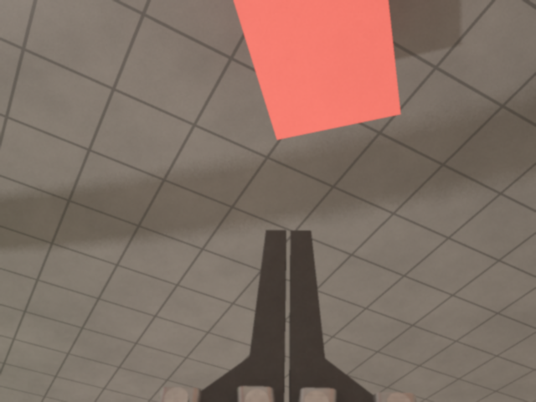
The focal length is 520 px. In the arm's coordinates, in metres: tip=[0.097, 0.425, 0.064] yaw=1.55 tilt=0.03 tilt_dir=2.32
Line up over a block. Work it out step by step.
Block: pixel (322, 61)
Where the gripper would land: (284, 49)
Error right in the picture ≈ 0.016 m
Error up in the picture ≈ -0.006 m
Picture right, in the arm's axes = (cos(yaw), sin(yaw)) = (cos(1.55), sin(1.55)) = (0.021, 1.000)
Picture up, in the arm's axes = (-sin(yaw), cos(yaw)) = (-1.000, 0.021)
Move = error right * picture right + error up * picture up = 0.016 * (0.021, 1.000) + (-0.006) * (-1.000, 0.021) = (0.006, 0.016) m
Goal = tip + move = (0.097, 0.425) + (0.006, 0.016) = (0.103, 0.441) m
Distance to move = sqrt(0.006^2 + 0.016^2) = 0.017 m
Lined up before the move (within 0.02 m)? 0.017 < 0.02, so yes
